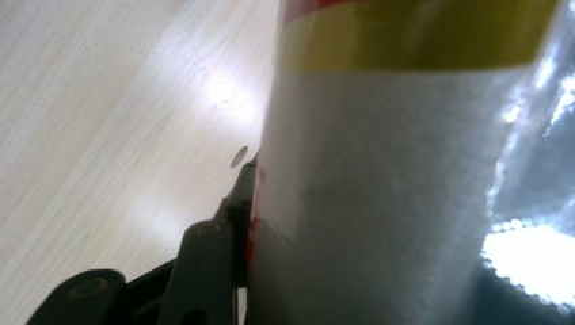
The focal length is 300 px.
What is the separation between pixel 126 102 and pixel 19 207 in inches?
3.93

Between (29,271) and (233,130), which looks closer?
(29,271)

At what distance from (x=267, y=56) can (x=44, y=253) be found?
1.028 ft

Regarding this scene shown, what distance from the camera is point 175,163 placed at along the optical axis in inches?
13.83

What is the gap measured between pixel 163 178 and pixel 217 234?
304 mm

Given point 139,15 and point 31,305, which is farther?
point 31,305

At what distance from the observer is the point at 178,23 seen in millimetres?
218

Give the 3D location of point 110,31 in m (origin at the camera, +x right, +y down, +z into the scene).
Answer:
(-0.106, -0.078, 0.175)

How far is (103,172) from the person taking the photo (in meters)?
0.250

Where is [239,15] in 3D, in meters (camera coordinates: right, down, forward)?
(-0.045, -0.138, 0.276)

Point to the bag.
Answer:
(380, 188)

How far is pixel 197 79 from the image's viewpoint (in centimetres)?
28.3

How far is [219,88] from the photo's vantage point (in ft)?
1.087

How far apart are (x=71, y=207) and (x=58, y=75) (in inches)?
4.98

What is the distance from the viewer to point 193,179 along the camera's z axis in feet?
1.419

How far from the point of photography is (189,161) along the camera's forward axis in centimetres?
38.3

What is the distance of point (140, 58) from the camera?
8.18 inches
